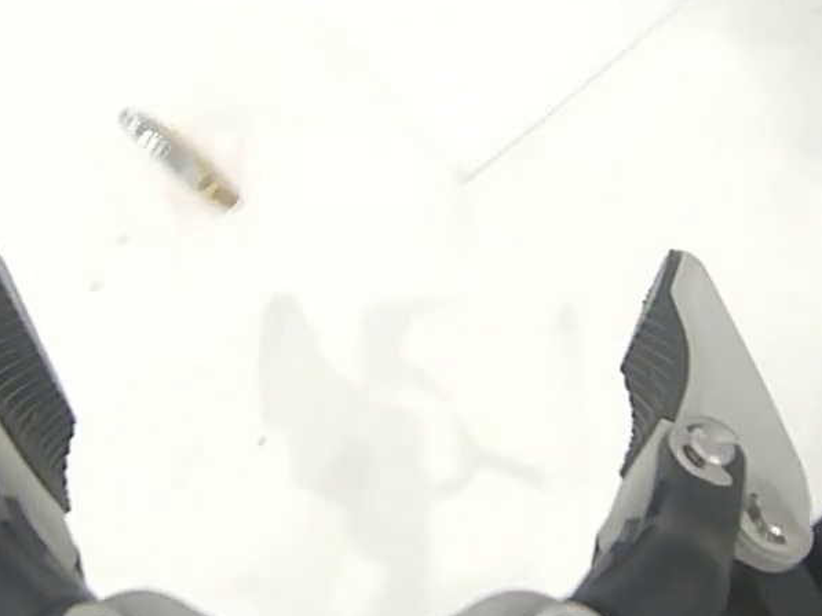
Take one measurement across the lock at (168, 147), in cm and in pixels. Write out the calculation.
Physical size ≈ 5.8 cm
Edges: (123, 110), (237, 204)
Apparent size = √((237 − 123)² + (204 − 110)²) = 148 px
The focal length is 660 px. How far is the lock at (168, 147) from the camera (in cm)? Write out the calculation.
Distance from the camera = focal length × physical size ÷ apparent size = 660 × 5.8 ÷ 148 = 25.9 cm
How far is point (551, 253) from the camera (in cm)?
27.0
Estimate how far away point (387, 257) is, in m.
0.275
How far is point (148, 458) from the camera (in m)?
0.276
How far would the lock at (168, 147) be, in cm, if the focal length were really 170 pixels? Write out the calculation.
Distance from the camera = focal length × physical size ÷ apparent size = 170 × 5.8 ÷ 148 = 6.7 cm
